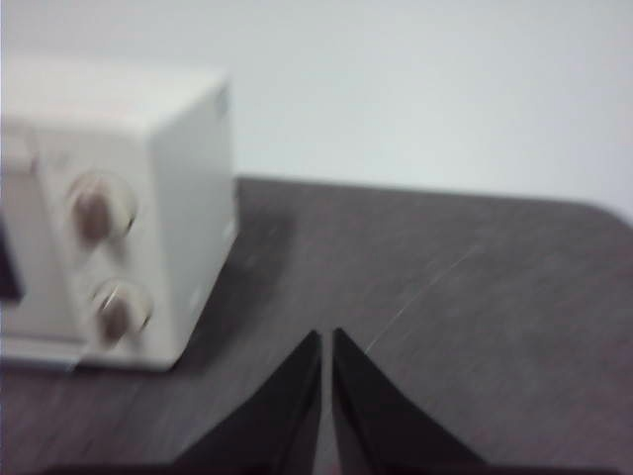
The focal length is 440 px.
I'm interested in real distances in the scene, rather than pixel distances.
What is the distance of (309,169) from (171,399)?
489 millimetres

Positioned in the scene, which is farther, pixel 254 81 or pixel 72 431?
pixel 254 81

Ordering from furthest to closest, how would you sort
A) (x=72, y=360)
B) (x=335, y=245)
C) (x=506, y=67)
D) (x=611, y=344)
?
(x=506, y=67) > (x=335, y=245) > (x=611, y=344) > (x=72, y=360)

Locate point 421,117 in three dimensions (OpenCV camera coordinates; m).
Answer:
(0.153, -0.187, 0.703)

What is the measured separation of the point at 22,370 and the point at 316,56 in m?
0.537

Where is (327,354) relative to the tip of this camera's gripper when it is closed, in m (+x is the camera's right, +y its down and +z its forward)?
(0.002, 0.074, 0.266)

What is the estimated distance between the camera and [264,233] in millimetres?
577

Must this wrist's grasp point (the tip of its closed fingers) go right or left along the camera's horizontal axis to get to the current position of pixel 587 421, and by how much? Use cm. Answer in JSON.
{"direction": "right", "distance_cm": 20.4}

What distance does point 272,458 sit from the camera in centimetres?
6.6

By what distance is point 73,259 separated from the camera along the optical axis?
276mm

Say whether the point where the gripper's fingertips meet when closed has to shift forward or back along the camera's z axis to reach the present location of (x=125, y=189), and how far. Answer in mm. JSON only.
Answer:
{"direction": "forward", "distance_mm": 128}

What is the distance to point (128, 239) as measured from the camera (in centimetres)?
26.8

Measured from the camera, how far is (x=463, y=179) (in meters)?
0.753

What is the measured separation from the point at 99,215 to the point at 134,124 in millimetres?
53

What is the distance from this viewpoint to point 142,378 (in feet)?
1.137

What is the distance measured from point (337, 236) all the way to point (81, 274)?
0.353m

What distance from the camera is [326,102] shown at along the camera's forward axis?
2.287ft

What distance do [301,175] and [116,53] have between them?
0.333 metres

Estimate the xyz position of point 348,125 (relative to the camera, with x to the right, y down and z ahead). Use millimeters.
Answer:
(39, -178, 713)

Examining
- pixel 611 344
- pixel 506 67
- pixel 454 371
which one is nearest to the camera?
pixel 454 371

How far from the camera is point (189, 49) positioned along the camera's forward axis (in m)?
0.666

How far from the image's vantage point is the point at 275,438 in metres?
0.071

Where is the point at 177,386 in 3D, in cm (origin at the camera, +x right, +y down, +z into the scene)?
(-11.2, 11.5, 34.3)

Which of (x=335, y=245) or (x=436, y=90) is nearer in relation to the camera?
(x=335, y=245)

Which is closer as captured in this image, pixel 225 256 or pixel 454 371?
pixel 454 371

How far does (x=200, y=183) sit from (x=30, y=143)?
11.2 cm

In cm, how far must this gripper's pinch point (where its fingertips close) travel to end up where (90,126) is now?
18.9
